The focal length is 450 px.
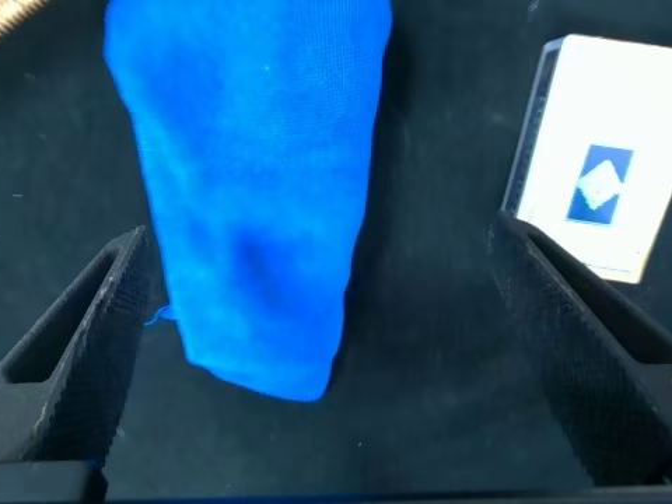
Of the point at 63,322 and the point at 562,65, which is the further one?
the point at 562,65

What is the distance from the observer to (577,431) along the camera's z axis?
9.2cm

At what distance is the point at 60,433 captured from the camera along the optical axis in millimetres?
67

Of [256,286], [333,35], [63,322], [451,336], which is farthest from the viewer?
[451,336]

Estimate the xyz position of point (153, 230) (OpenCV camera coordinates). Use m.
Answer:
(-0.089, -0.011, 0.211)

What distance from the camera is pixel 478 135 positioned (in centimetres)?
20.7

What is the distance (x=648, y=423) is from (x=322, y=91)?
120mm

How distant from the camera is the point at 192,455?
0.244 meters

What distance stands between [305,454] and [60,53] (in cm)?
23.1

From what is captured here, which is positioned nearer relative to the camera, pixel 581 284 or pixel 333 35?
pixel 581 284

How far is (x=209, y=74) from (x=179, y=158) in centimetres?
3.1

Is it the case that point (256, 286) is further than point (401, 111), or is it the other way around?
point (401, 111)

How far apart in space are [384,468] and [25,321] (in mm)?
205

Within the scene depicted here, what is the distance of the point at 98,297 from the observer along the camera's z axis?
8.7cm

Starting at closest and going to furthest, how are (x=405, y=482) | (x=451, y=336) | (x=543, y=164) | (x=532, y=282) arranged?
(x=532, y=282), (x=543, y=164), (x=451, y=336), (x=405, y=482)

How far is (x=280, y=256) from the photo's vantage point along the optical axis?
16.8cm

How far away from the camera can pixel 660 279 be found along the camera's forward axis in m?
0.229

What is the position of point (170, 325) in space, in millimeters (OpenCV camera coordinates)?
(-85, 38, 223)

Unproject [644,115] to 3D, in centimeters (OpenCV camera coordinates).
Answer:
(12.1, -5.4, 19.2)

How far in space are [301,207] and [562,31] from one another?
0.445 feet

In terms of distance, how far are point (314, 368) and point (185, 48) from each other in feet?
0.437

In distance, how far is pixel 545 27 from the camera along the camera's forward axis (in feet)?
0.648

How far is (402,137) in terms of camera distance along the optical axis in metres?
0.204
